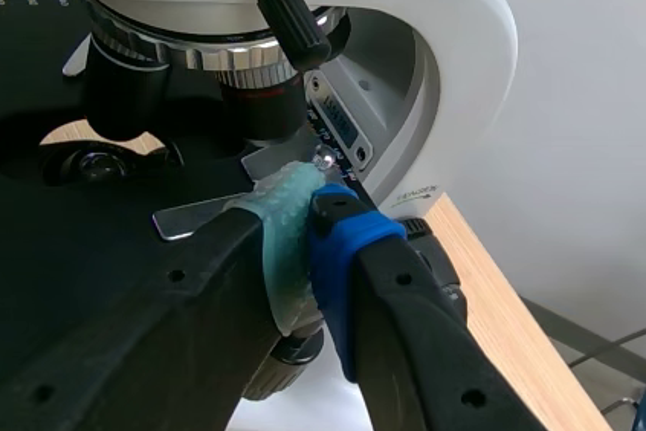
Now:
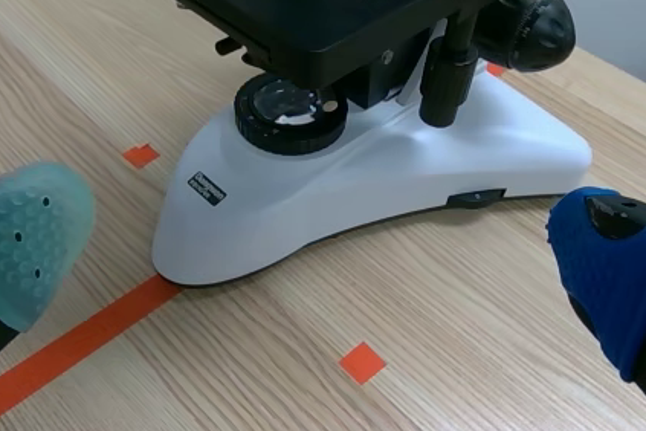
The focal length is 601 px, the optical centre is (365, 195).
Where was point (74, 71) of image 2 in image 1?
out of view
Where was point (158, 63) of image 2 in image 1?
hidden
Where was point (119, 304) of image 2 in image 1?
out of view
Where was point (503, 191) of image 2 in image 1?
out of view
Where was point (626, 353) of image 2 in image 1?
on the gripper
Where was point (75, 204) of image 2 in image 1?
out of view
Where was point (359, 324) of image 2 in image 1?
out of view
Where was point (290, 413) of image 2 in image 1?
out of view
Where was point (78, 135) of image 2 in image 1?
out of view
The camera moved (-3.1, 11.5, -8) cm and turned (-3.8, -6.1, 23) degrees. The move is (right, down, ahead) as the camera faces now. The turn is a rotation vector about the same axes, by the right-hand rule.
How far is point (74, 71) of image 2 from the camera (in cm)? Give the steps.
Same point in image 1: out of view, so can't triangulate
Depth by eye ≈ 47.2 cm
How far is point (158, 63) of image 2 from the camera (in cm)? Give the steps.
Same point in image 1: hidden, so can't triangulate
Depth by eye ≈ 48.9 cm
